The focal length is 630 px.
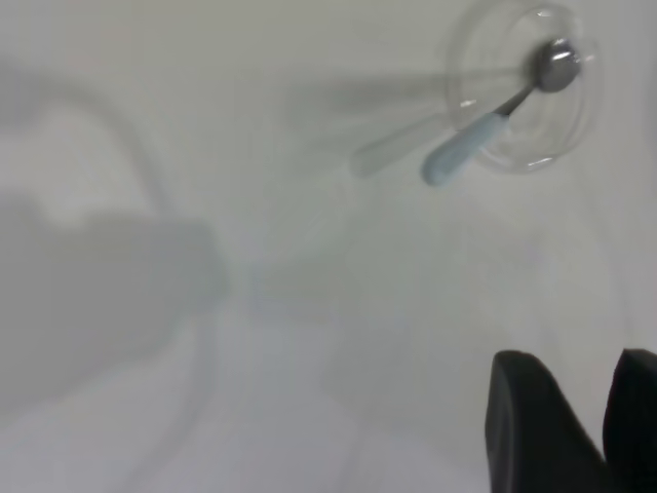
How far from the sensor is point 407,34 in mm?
295

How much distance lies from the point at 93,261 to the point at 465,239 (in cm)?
18.2

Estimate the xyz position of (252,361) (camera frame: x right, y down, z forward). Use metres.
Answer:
(-0.037, 0.048, 0.279)

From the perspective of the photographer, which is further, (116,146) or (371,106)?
(371,106)

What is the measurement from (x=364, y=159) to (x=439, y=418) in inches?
5.72

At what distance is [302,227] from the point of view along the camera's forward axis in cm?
28.2

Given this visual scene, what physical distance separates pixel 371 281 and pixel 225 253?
75mm

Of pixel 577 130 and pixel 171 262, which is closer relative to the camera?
pixel 171 262

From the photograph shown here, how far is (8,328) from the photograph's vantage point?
0.755ft

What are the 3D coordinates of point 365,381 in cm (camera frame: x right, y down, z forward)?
(1.5, 6.3, 31.0)

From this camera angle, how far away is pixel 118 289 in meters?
0.247

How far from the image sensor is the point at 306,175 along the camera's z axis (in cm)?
28.0

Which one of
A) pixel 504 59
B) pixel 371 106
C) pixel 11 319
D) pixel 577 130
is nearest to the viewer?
pixel 11 319

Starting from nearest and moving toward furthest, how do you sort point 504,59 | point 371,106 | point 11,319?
1. point 11,319
2. point 371,106
3. point 504,59

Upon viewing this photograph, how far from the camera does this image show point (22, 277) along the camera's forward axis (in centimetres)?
23.0

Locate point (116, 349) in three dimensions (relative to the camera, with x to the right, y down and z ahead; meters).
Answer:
(-0.086, 0.038, 0.250)

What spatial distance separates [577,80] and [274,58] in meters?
0.180

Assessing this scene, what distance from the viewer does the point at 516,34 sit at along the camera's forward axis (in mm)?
325

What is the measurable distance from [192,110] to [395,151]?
9.9 centimetres

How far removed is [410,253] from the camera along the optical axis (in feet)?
1.025

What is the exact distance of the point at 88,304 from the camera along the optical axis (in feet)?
0.796

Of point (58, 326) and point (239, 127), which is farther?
point (239, 127)

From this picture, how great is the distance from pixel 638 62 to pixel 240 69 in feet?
0.805
